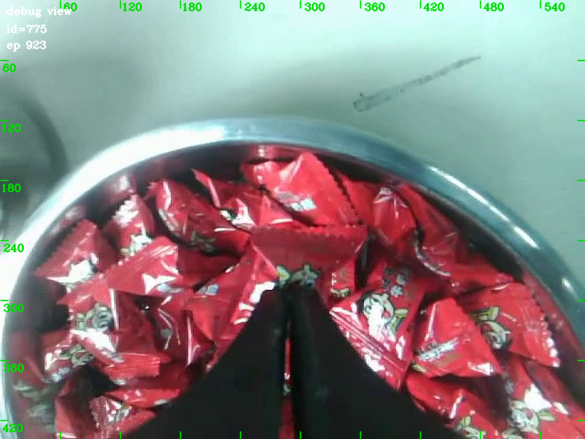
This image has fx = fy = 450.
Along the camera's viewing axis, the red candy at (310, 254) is 5.6 in out.
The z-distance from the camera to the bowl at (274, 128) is 5.1 in.
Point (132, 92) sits 7.0 in from the camera.
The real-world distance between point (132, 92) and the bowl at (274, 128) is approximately 3.1 in.
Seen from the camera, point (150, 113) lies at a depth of 7.1 in.
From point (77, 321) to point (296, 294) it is 4.0 in.
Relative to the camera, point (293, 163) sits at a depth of 5.8 in.
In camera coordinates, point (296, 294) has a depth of 4.3 in.
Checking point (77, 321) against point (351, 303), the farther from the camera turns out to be point (77, 321).
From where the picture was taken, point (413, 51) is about 5.9 in away.
